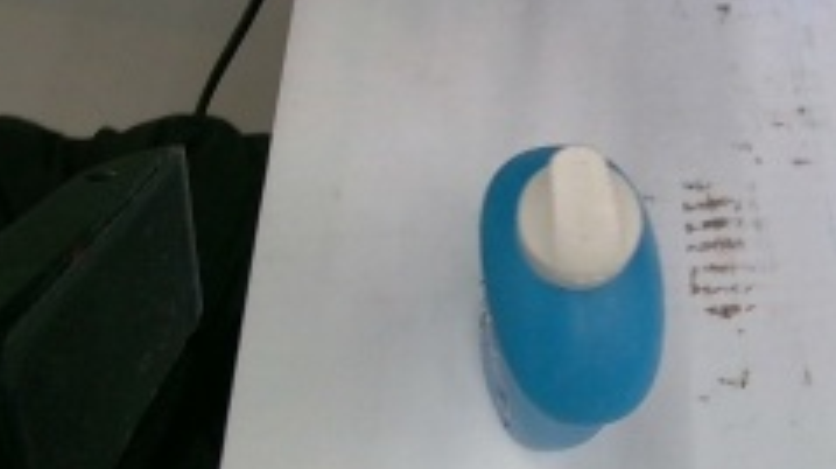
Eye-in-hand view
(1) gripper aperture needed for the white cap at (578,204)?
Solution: 3.3 cm
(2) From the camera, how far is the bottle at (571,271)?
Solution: 19.6 cm
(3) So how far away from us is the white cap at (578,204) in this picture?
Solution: 19.4 cm
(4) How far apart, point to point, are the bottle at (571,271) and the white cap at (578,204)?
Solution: 1.8 cm
